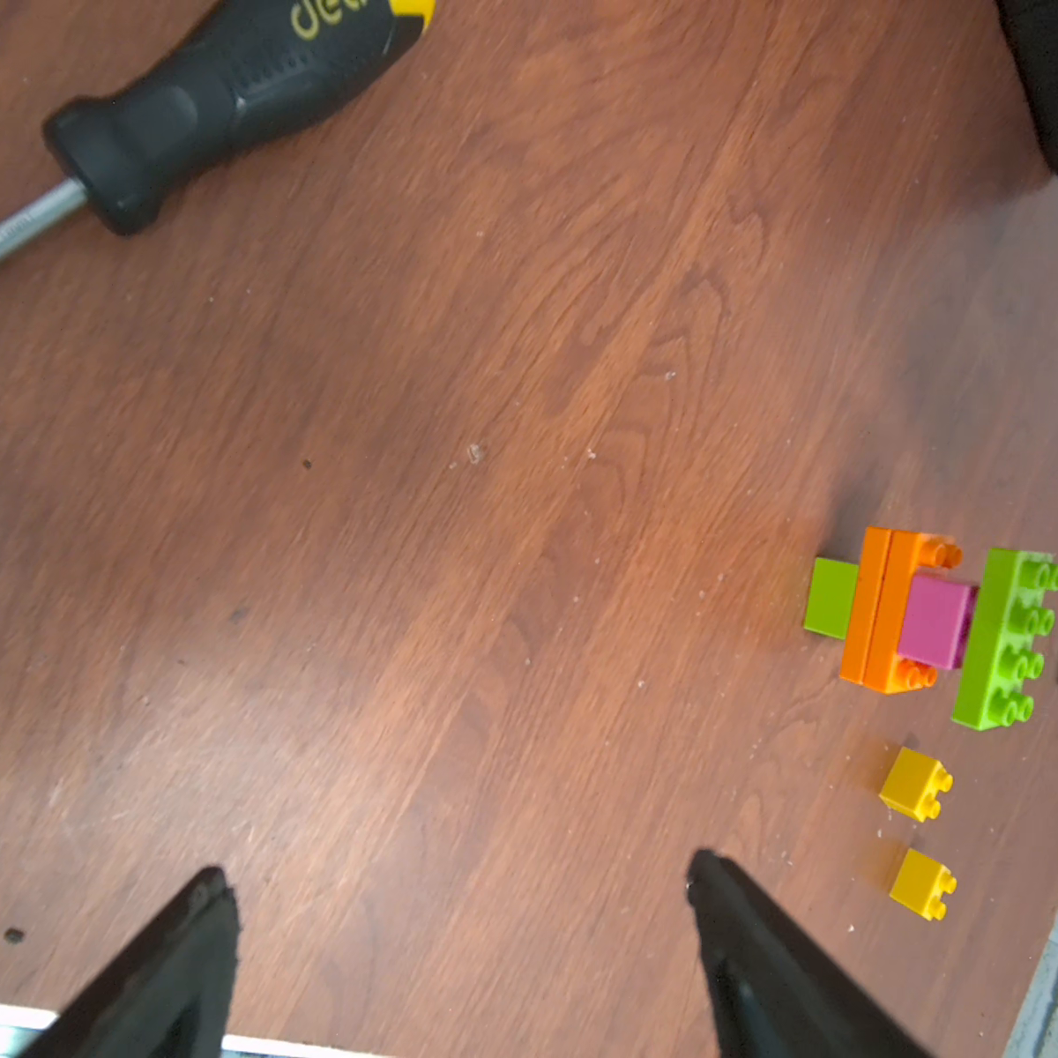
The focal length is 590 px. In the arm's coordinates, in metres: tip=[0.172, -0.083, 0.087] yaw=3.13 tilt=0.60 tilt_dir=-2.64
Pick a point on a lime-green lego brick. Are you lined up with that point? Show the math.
Lime-green lego brick: pixel (1022, 575)
Where the gripper would land, going straight down: (319, 684)
Gap right in the picture ≈ 0.261 m
Gap up in the picture ≈ 0.012 m
Picture right, in the arm's axes = (cos(yaw), sin(yaw)) = (cos(3.13), sin(3.13)) = (-1.000, 0.012)
Picture up, in the arm's axes = (-sin(yaw), cos(yaw)) = (-0.012, -1.000)
Move = gap right × picture right + gap up × picture up = 0.261 × (-1.000, 0.012) + 0.012 × (-0.012, -1.000) = (-0.261, -0.009) m
Goal = tip + move = (0.172, -0.083) + (-0.261, -0.009) = (-0.089, -0.092) m
Distance to move = √((-0.261)² + (-0.009)²) = 0.261 m
Lined up (within 0.02 m)? 0.261 ≥ 0.02, so no
